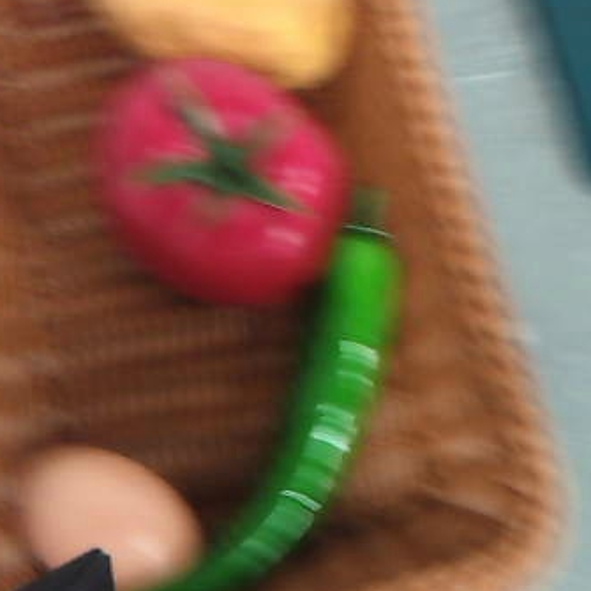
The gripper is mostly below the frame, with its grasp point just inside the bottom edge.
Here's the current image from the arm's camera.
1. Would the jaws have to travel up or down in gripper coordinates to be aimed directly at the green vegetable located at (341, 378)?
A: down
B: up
A
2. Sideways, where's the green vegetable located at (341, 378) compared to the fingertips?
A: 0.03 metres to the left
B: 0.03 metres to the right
A
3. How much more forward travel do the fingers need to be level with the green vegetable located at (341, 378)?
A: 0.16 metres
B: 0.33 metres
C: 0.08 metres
A
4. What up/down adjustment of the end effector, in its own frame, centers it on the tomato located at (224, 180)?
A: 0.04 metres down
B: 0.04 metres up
B
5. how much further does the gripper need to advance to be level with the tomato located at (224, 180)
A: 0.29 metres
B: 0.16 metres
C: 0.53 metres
B
